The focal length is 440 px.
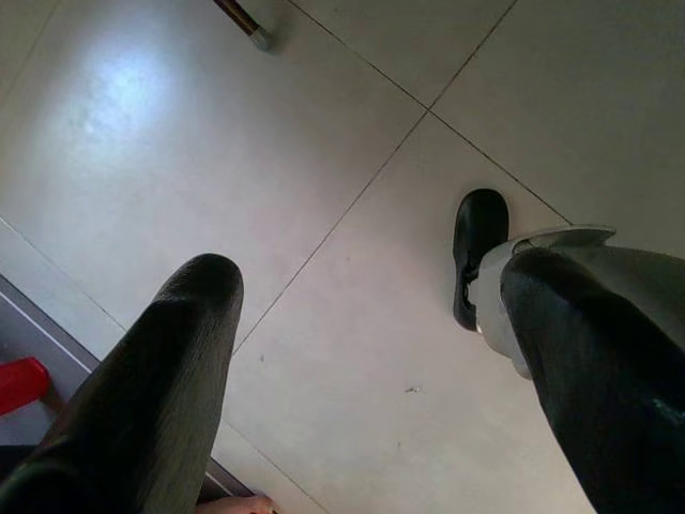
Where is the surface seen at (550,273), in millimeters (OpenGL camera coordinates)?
(40, -3, -85)

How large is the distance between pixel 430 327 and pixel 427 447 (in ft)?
0.57

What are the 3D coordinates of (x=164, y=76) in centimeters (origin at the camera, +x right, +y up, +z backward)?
(-26.4, 26.0, -62.9)

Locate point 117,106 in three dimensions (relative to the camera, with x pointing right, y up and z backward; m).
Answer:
(-0.341, 0.222, -0.645)

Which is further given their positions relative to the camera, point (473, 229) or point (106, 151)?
point (106, 151)

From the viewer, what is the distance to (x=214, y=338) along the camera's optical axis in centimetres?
8.0

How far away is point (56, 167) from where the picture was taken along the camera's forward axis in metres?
0.67

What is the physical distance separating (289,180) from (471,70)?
273 mm

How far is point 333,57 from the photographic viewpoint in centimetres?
58.2

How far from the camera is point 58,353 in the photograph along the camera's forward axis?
0.72 meters

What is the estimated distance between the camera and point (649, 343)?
0.06m

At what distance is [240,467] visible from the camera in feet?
2.19

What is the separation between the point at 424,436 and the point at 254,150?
0.47 metres

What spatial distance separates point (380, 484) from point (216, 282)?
2.118ft

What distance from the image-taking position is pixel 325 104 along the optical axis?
58.8 cm

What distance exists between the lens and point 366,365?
617 mm

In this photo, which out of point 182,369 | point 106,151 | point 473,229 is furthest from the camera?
point 106,151

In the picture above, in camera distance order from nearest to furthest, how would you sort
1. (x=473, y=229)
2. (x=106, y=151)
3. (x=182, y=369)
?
(x=182, y=369) < (x=473, y=229) < (x=106, y=151)

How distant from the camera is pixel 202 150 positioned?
62.6 centimetres

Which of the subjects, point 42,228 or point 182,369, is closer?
point 182,369

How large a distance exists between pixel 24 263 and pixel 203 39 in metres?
0.45

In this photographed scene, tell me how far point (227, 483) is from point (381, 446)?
26.5 cm
